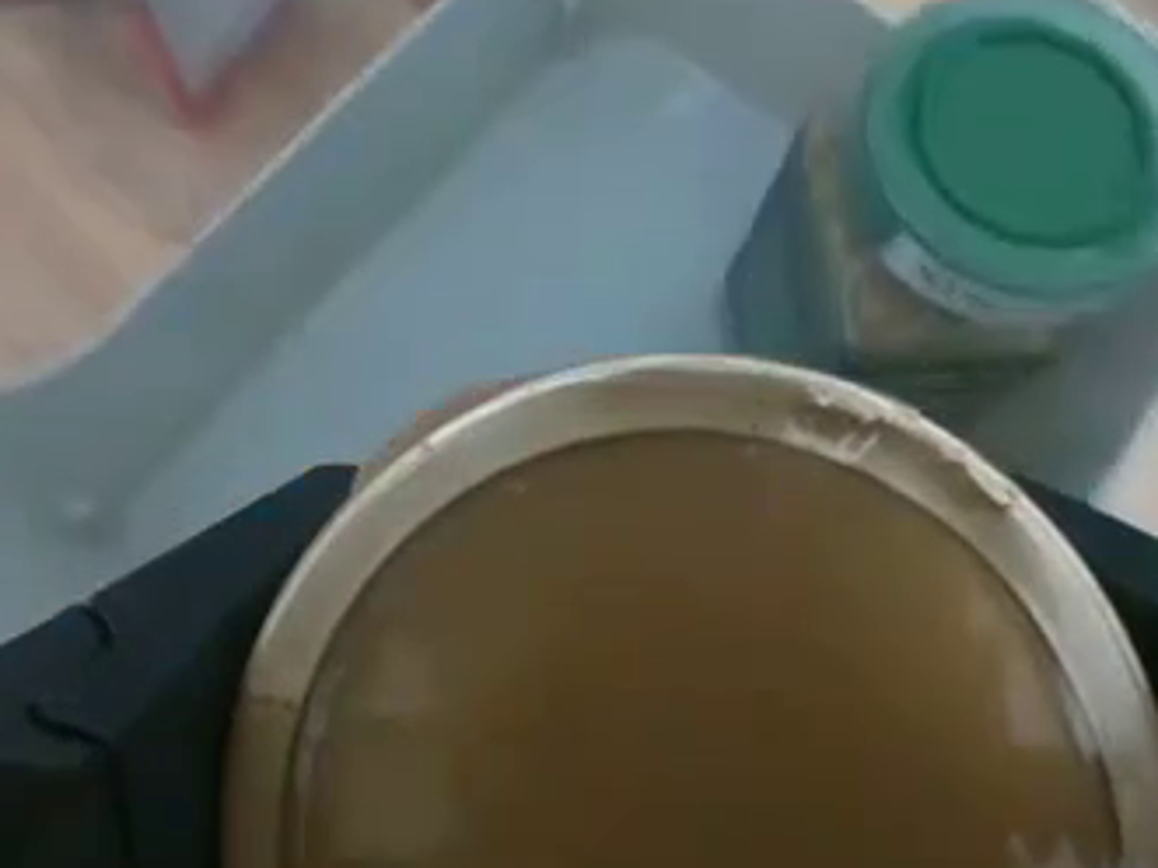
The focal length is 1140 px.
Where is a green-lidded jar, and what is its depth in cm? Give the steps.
Location: (977, 208)
Endpoints: (852, 106), (1079, 324)
Size in pixels = √((1079 - 852)² + (324 - 106)²) = 315 px
Real size ≈ 4.1 cm
Depth = focal length · real size / size in pixels = 1140 · 4.1 / 315 = 14.8 cm
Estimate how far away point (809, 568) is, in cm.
7.4
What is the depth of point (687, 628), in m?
0.073
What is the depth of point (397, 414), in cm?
23.7
